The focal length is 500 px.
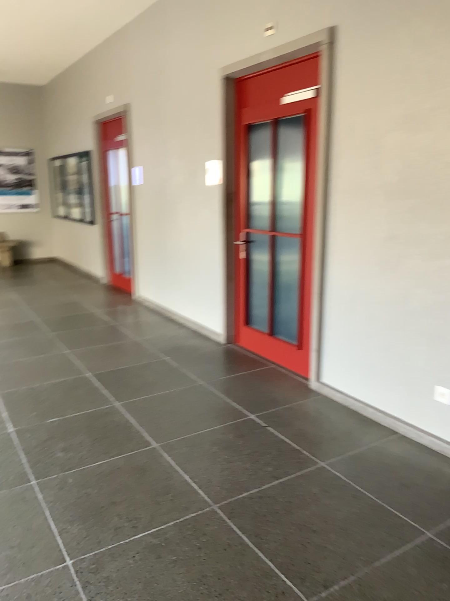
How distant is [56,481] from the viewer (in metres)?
2.58

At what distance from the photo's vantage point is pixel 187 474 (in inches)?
104

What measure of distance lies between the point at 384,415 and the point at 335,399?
40 centimetres

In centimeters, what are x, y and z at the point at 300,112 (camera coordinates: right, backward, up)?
(54, -364, 135)

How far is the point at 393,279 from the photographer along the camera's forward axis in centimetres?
302

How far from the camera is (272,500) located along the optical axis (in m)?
2.41

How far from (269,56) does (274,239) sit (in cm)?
139

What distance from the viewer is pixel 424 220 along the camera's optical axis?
2.79m

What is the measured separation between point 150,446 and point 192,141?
3.13 m

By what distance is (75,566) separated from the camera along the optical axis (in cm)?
202

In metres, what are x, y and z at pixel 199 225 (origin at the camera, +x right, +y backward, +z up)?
(-0.27, -4.97, 0.73)

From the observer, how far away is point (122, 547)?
211 cm

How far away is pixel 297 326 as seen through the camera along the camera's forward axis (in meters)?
3.84

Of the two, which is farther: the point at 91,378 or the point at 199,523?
the point at 91,378

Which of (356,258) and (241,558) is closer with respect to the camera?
(241,558)

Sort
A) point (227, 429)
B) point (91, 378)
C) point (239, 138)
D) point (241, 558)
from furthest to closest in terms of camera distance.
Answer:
point (239, 138), point (91, 378), point (227, 429), point (241, 558)

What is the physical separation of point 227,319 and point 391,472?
2.38 metres

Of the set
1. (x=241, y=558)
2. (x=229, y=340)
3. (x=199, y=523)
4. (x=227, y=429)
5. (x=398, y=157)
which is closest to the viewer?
(x=241, y=558)

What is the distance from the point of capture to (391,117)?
290 cm

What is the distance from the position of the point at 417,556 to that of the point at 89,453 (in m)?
1.76

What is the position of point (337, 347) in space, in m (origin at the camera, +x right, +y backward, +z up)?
(0.79, -3.53, -0.34)

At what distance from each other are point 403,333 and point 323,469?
3.13 ft

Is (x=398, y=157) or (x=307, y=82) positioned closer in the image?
(x=398, y=157)
